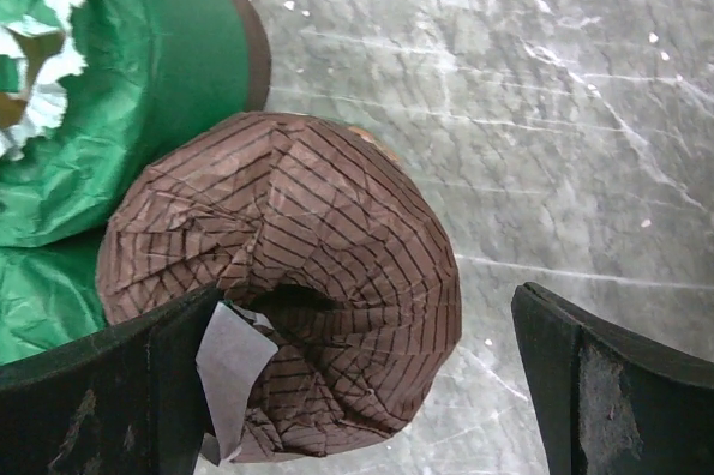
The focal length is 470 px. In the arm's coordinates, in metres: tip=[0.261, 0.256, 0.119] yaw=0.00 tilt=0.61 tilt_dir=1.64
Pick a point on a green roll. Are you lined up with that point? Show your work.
Green roll: at (108, 94)
Going straight down, the gripper lands at: (382, 286)
Error right in the picture ≈ -0.071 m
Error up in the picture ≈ 0.059 m
Picture right, in the arm's axes = (cos(yaw), sin(yaw)) = (cos(0.00), sin(0.00)) = (1.000, 0.000)
Picture up, in the arm's axes = (-sin(yaw), cos(yaw)) = (0.000, 1.000)
Move = error right × picture right + error up × picture up = -0.071 × (1.000, 0.000) + 0.059 × (0.000, 1.000) = (-0.071, 0.059) m
Goal = tip + move = (0.261, 0.256) + (-0.071, 0.059) = (0.190, 0.315) m
Distance to move = √((-0.071)² + 0.059²) = 0.092 m
Lined up (within 0.02 m)? 0.092 ≥ 0.02, so no
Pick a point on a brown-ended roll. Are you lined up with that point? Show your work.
Brown-ended roll: at (287, 308)
Going straight down, the gripper lands at: (382, 286)
Error right in the picture ≈ -0.029 m
Error up in the picture ≈ -0.005 m
Picture right, in the arm's axes = (cos(yaw), sin(yaw)) = (cos(0.00), sin(0.00)) = (1.000, 0.000)
Picture up, in the arm's axes = (-sin(yaw), cos(yaw)) = (0.000, 1.000)
Move = error right × picture right + error up × picture up = -0.029 × (1.000, 0.000) + (-0.005) × (0.000, 1.000) = (-0.029, -0.005) m
Goal = tip + move = (0.261, 0.256) + (-0.029, -0.005) = (0.232, 0.251) m
Distance to move = √((-0.029)² + (-0.005)²) = 0.029 m
Lined up (within 0.02 m)? 0.029 ≥ 0.02, so no
